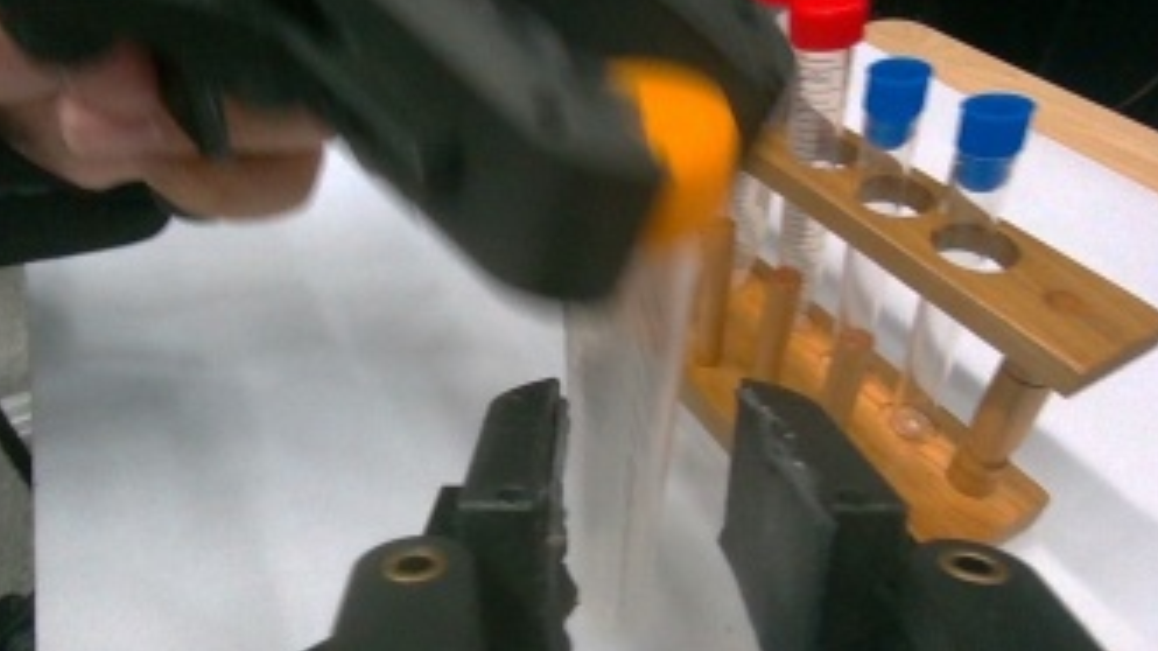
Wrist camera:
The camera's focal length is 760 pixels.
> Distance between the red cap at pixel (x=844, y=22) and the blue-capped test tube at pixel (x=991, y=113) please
1.9 in
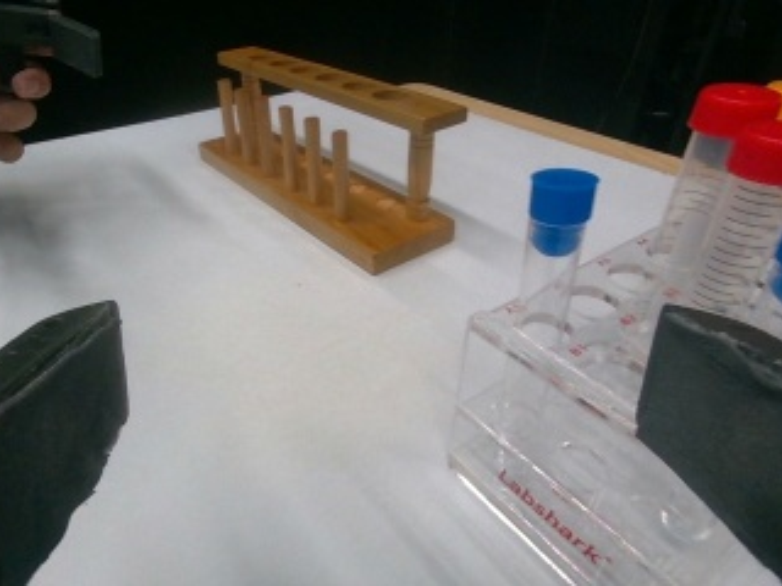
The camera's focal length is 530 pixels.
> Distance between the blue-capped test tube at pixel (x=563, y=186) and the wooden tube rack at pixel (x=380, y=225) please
8.0 in
